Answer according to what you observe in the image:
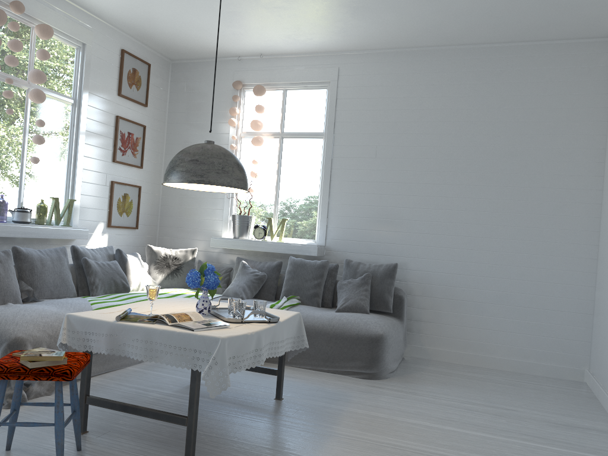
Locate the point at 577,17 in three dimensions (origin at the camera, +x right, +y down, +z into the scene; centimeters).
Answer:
(270, -218, 521)

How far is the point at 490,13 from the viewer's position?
5273 millimetres

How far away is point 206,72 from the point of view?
24.0 ft

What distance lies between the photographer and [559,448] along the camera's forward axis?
141 inches

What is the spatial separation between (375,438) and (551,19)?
444 cm

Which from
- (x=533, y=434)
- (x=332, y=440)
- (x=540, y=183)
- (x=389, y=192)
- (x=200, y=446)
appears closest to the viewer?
(x=200, y=446)

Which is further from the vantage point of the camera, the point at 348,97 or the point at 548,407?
the point at 348,97

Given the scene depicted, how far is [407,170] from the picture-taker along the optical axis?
20.8ft

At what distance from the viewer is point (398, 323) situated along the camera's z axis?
5.80 meters

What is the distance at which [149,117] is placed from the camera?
23.5ft

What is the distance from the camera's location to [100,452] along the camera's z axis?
297cm

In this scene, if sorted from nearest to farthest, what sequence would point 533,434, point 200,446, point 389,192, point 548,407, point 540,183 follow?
point 200,446 < point 533,434 < point 548,407 < point 540,183 < point 389,192

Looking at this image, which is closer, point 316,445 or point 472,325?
point 316,445

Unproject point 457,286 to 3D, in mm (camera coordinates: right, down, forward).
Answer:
(1778, 567, 6100)

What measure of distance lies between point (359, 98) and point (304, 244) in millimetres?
1948

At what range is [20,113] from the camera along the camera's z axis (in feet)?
17.5

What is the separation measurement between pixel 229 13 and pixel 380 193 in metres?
2.68

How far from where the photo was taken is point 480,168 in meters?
6.05

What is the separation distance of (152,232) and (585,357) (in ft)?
18.4

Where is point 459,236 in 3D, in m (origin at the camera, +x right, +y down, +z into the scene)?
(1.80, -0.01, 6.11)

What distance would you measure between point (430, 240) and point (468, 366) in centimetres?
149

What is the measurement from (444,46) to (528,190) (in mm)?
1956

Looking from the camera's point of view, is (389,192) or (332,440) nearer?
(332,440)
